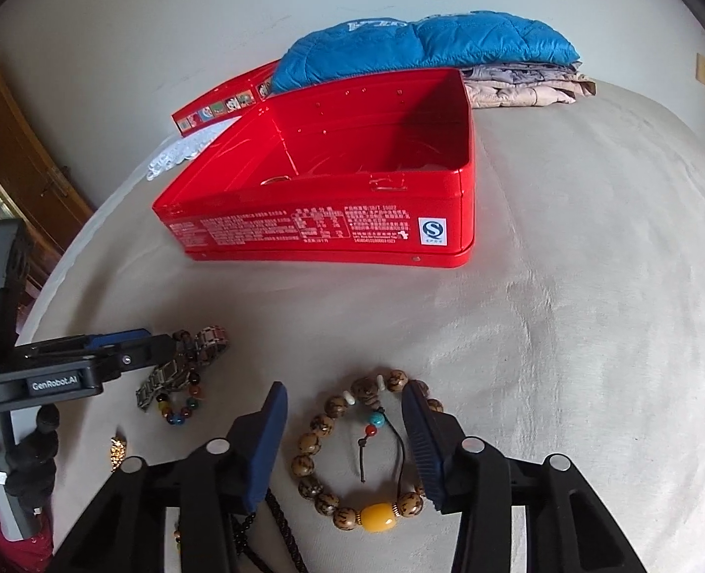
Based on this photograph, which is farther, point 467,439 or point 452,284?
point 452,284

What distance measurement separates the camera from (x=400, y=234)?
170mm

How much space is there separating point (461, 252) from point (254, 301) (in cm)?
13.9

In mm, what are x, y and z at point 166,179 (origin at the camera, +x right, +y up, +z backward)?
(-338, 204, -461)

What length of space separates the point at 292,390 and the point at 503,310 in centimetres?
12.4

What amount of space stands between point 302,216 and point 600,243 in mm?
204

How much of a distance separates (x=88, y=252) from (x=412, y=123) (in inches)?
23.16

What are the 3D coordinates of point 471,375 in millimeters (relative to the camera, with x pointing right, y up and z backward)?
(58, -43, -136)

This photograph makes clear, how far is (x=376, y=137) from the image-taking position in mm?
315

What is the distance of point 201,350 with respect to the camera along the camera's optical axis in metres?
0.174

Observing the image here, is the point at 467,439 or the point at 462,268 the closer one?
the point at 467,439

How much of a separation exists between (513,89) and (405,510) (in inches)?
17.34

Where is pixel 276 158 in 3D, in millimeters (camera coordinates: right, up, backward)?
(-94, 162, -351)

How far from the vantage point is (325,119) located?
0.345m

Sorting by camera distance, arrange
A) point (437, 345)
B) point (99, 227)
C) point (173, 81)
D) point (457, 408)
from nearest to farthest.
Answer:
point (457, 408), point (437, 345), point (99, 227), point (173, 81)

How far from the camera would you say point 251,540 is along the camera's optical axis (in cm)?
10.6

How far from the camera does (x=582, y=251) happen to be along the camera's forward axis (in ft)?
0.523

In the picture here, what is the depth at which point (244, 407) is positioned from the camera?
0.156 meters

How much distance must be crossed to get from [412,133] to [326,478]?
1.064 feet

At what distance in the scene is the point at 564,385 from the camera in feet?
0.387

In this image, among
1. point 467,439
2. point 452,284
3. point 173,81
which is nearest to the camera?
point 467,439

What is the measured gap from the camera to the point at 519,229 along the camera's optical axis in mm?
184

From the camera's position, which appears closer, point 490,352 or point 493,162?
point 490,352
